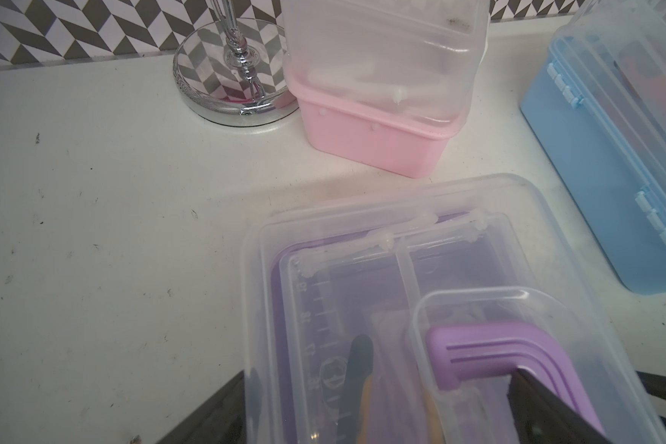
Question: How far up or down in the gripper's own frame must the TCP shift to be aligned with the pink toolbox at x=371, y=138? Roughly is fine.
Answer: The TCP, moving up or down in the tool frame to center on the pink toolbox at x=371, y=138, needs to go 5 centimeters up.

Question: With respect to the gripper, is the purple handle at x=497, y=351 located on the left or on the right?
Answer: Right, I think.

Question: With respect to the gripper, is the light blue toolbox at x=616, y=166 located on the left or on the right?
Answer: Right, I think.

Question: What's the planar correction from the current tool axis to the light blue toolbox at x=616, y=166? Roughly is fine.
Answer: It's 23 centimeters to the right and 3 centimeters up in the gripper's frame.

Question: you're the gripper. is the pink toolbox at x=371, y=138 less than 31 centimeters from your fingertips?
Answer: yes

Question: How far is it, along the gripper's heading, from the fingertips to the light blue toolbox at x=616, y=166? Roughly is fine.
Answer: 17 centimeters in the pointing direction.

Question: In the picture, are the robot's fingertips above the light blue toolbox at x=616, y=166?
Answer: No.

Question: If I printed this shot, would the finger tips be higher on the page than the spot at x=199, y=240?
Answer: No.

